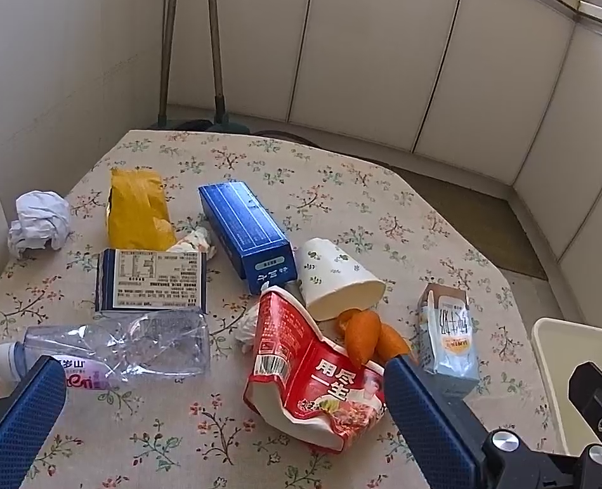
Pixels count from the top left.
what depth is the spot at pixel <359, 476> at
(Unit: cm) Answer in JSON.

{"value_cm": 27.0}

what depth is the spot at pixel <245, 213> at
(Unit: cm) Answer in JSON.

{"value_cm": 41.1}

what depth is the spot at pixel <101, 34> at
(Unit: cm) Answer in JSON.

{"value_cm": 63.5}

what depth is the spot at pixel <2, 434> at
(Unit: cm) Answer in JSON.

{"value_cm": 5.9}

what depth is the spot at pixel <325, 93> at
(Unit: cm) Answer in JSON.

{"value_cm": 108.0}

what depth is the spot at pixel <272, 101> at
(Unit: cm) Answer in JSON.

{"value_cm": 110.0}

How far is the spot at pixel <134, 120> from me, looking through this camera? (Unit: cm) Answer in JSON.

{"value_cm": 90.5}

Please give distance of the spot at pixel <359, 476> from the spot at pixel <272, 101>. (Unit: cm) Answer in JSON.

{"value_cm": 103.4}

